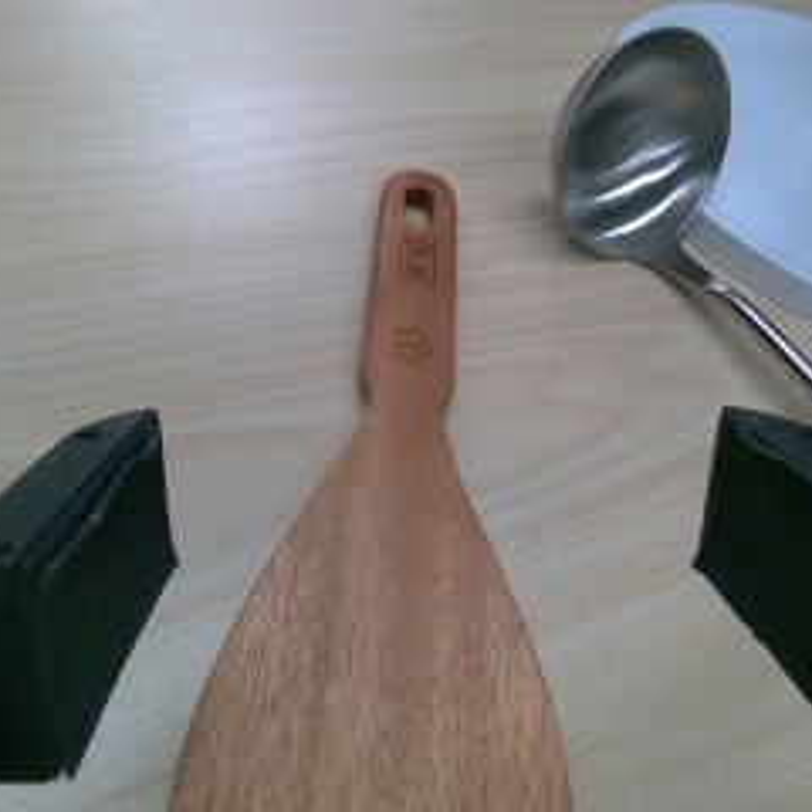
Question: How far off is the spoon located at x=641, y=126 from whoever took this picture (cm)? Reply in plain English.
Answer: The spoon located at x=641, y=126 sits 22.9 centimetres from the camera.

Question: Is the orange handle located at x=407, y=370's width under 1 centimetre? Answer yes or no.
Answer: no

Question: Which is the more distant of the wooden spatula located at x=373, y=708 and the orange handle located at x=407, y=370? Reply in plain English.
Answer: Of the wooden spatula located at x=373, y=708 and the orange handle located at x=407, y=370, the one farther from the camera is the orange handle.

